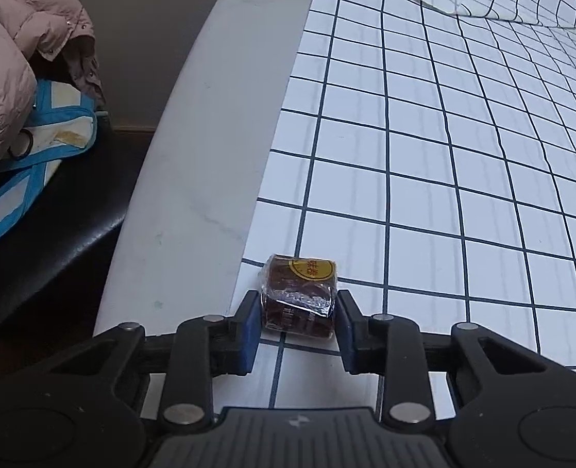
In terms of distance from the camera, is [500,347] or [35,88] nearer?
[500,347]

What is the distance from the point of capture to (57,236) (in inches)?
20.31

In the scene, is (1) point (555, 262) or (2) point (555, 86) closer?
(1) point (555, 262)

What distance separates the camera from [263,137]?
23.7 centimetres

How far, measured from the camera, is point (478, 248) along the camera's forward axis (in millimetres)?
209

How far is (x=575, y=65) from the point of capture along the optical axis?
372mm

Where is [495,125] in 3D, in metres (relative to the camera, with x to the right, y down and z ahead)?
(0.168, -0.086, 0.272)

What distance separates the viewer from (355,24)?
328 mm

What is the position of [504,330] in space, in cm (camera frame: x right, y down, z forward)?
(11.7, 5.5, 18.3)

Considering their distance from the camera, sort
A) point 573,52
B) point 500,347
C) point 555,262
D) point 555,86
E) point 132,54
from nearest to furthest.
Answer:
point 500,347
point 555,262
point 555,86
point 573,52
point 132,54

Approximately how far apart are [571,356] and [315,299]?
16.8 centimetres

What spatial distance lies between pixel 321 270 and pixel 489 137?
0.658 ft

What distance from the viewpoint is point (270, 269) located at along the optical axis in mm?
150

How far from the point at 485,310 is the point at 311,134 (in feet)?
0.496

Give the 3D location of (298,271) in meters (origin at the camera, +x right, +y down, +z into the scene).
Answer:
(0.004, 0.015, 0.150)

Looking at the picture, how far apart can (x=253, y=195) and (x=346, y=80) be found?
0.133m

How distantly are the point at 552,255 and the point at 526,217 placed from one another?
0.032m

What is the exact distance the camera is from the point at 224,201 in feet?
0.689

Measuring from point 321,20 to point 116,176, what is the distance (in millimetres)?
421

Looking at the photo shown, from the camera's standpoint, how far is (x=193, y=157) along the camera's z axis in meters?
0.224

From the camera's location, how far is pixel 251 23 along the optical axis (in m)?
0.312

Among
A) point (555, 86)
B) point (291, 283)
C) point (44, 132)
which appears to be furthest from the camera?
point (44, 132)

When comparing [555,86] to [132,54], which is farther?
[132,54]
